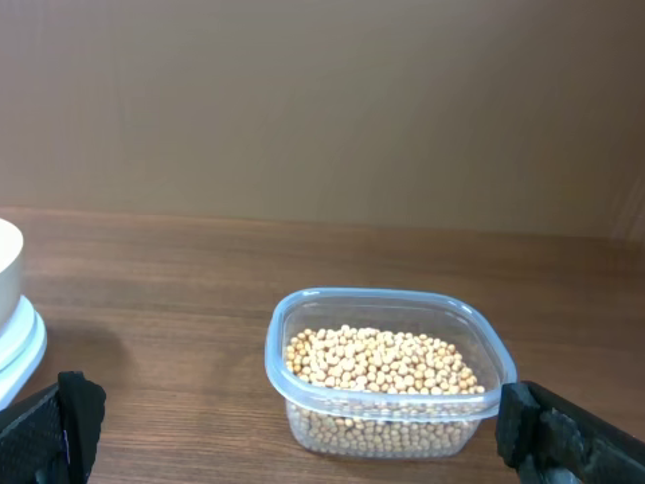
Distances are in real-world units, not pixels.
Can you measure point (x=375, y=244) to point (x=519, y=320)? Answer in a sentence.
Point (x=375, y=244) and point (x=519, y=320) are 20.5 centimetres apart.
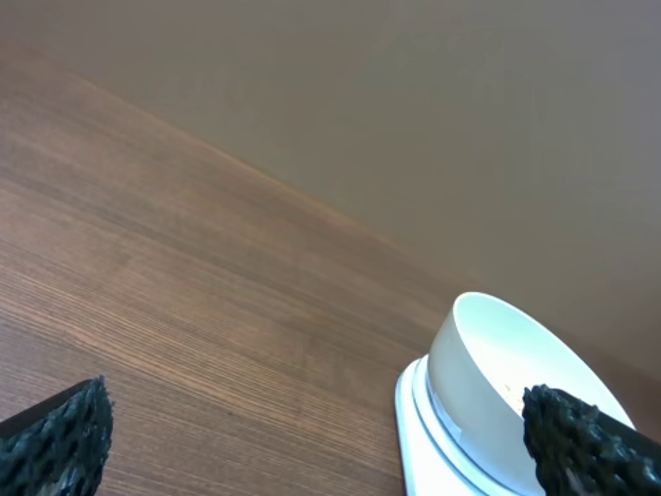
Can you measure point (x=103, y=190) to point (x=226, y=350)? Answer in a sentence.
Point (x=103, y=190) and point (x=226, y=350) are 19.2 centimetres apart.
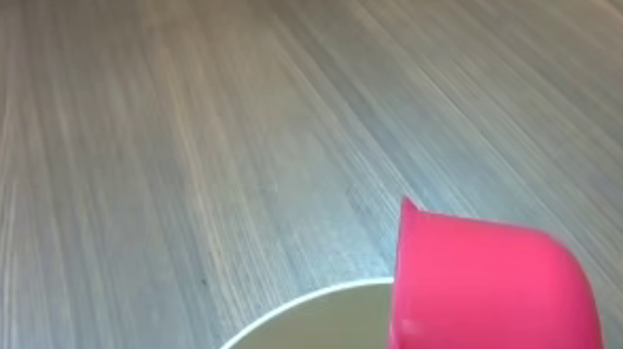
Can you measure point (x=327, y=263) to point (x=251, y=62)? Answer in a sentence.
Point (x=327, y=263) and point (x=251, y=62) are 23.3 centimetres apart.
